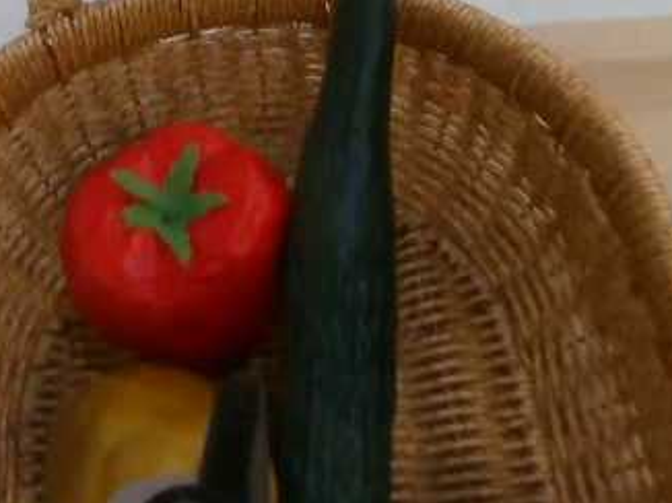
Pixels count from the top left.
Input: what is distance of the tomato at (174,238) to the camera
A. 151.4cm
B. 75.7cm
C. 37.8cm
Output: C
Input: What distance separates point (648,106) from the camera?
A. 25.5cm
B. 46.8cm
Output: B
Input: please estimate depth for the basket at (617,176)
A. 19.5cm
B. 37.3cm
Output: B
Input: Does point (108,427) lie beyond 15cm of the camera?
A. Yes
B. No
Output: A
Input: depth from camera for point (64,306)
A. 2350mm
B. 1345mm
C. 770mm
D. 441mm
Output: D
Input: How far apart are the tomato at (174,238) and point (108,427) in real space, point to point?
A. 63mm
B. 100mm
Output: A
